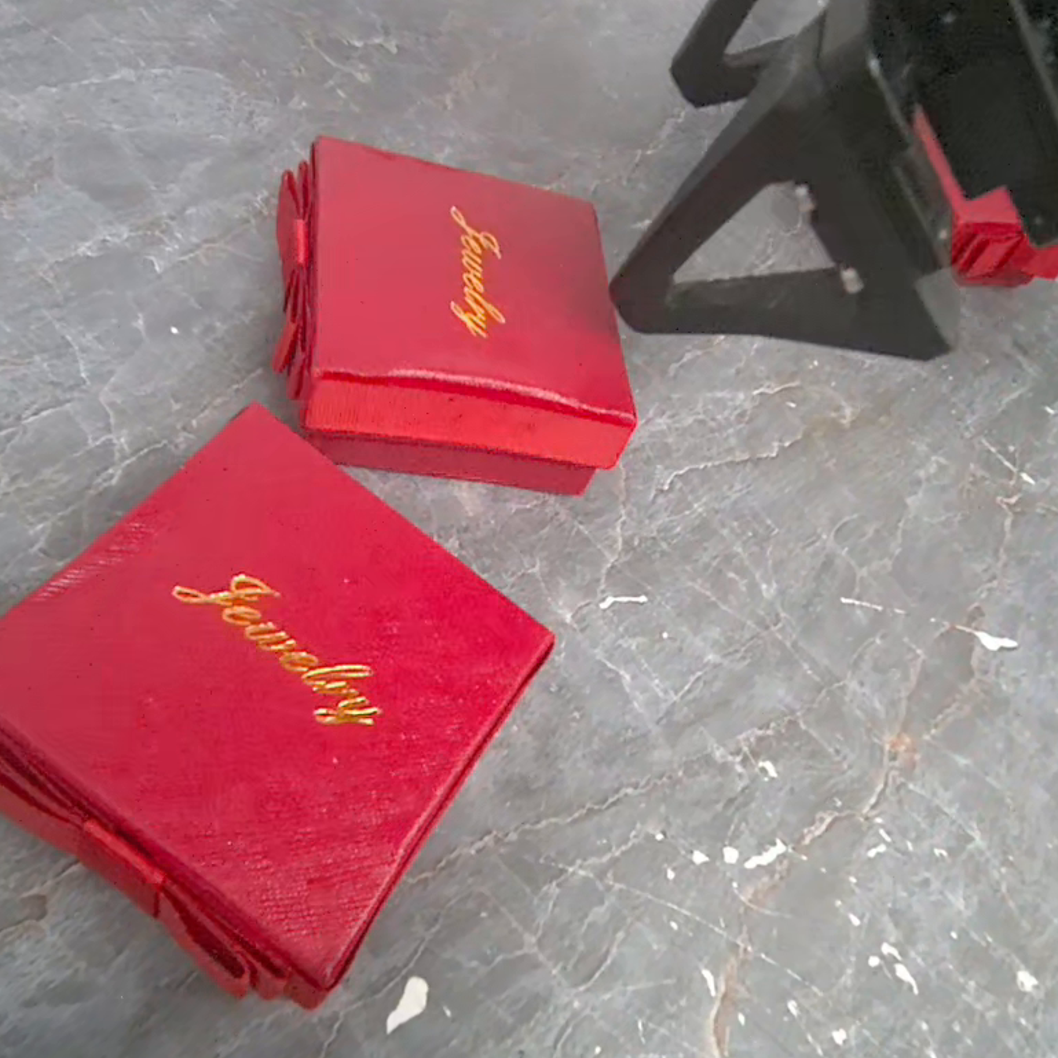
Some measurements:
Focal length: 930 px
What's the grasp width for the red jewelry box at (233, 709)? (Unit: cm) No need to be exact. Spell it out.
Eight centimetres
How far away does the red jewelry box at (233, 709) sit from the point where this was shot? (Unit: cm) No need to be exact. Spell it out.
Seventeen centimetres
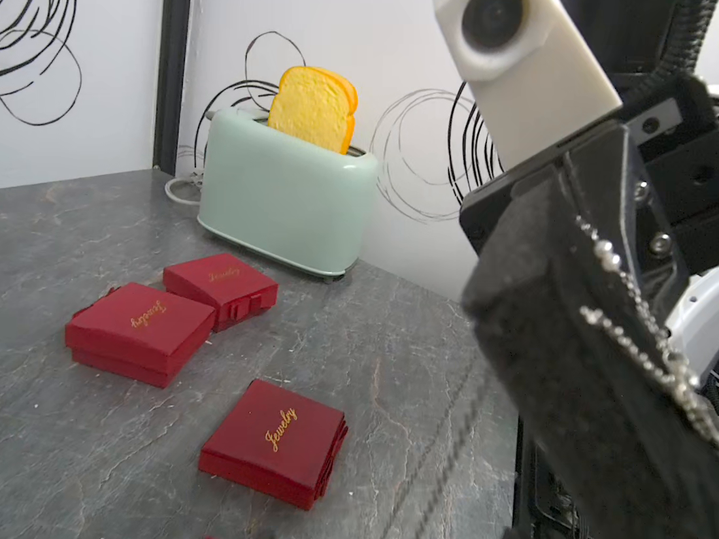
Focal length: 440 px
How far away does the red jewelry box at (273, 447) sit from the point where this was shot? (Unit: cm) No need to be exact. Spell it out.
Thirty-three centimetres
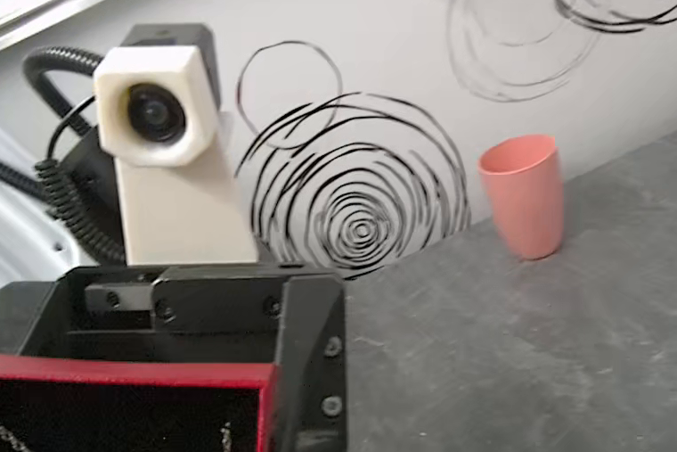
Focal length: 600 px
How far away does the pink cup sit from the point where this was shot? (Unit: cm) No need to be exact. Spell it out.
Sixty-one centimetres
